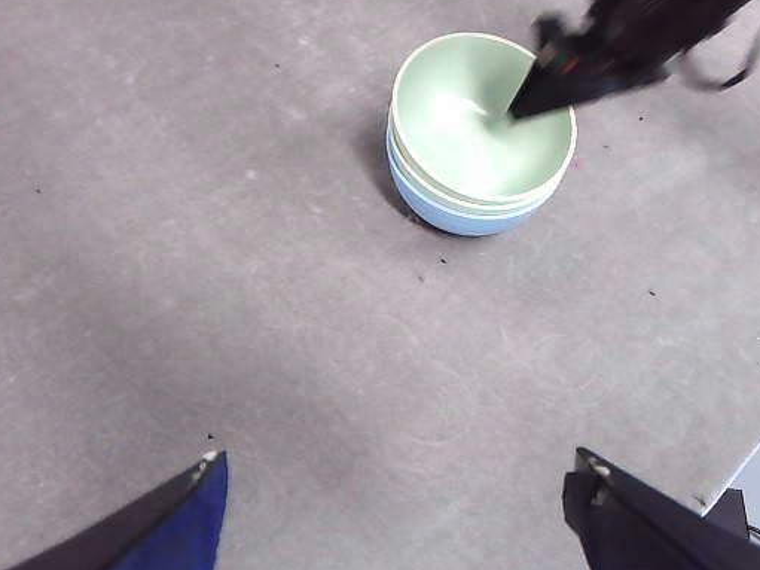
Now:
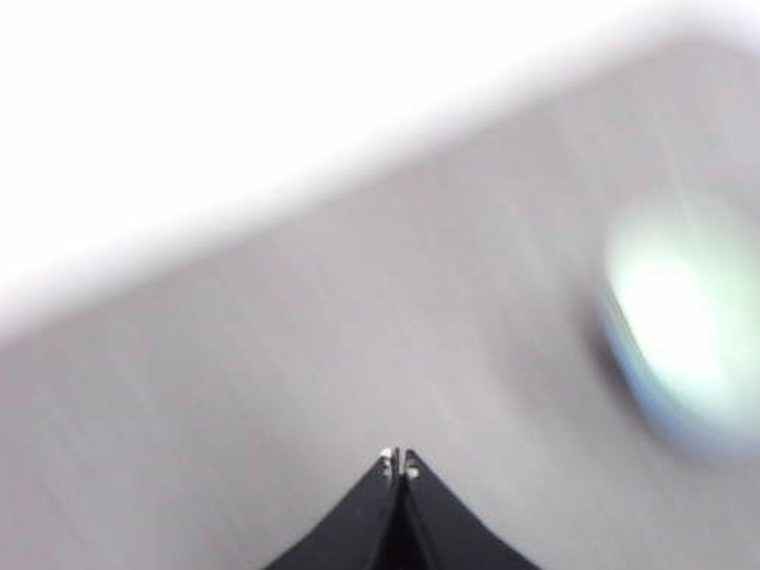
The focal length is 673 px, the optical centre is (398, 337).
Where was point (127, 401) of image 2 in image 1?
out of view
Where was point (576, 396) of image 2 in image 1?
[343, 183]
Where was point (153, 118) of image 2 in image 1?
out of view
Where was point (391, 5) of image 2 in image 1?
out of view
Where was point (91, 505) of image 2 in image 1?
out of view
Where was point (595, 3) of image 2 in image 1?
out of view
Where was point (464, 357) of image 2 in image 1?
[217, 138]
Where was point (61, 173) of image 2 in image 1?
out of view
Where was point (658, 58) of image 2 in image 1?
out of view
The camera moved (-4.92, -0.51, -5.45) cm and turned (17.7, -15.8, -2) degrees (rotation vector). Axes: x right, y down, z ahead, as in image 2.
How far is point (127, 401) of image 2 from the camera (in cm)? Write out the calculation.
Same point in image 1: out of view, so can't triangulate
Depth ~ 65.4 cm
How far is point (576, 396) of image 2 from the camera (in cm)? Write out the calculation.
Same point in image 1: (343, 183)
Lens distortion: small
Corrected for the turn = (343, 183) rotated by (-17.7, 15.8, 2) degrees = (533, 396)
Disparity in x = 533 - 576 = -43 px
Pixels from centre = 533 - 398 = 135 px
Depth = (focal length * move right - pixels from centre * move ahead) / disparity = (673 * (-4.92) - 135 * (-5.45)) / (-43) = (-3311.16 - (-735.75)) / (-43) = -2575.41 / (-43) = 59.9 cm
